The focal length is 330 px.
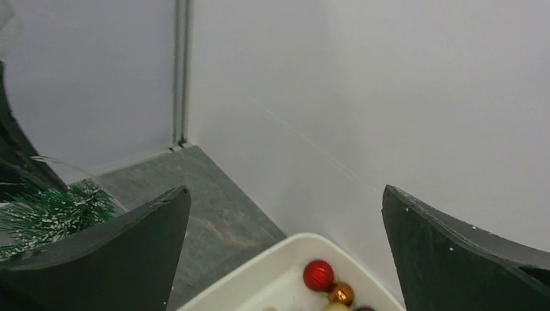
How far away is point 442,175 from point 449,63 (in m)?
0.144

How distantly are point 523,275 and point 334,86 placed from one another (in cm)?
47.6

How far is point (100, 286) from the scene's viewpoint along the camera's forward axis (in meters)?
0.082

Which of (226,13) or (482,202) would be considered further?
(226,13)

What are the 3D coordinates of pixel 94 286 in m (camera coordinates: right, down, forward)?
(-0.042, 0.031, 0.079)

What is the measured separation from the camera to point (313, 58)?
52.5cm

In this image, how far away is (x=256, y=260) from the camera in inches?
21.79

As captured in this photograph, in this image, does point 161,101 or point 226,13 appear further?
point 161,101

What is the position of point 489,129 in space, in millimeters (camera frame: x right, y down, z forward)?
(249, -31, 373)

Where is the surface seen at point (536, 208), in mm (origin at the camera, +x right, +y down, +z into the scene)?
(297, 61, 361)

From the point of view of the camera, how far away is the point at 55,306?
0.217 ft

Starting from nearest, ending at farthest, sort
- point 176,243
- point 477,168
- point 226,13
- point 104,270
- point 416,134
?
1. point 104,270
2. point 176,243
3. point 477,168
4. point 416,134
5. point 226,13

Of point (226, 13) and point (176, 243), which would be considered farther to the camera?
point (226, 13)

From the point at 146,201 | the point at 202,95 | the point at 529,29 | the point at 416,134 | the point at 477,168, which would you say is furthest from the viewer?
the point at 202,95

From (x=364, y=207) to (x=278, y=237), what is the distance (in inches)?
9.07

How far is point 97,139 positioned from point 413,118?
0.681 m

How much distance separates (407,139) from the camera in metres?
0.451

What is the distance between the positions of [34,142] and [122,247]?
743 mm

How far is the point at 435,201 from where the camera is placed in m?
0.448

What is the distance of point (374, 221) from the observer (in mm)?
536

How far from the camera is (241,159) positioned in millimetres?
761

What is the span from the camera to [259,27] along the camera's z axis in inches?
23.25

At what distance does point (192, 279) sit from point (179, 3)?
1.822 ft
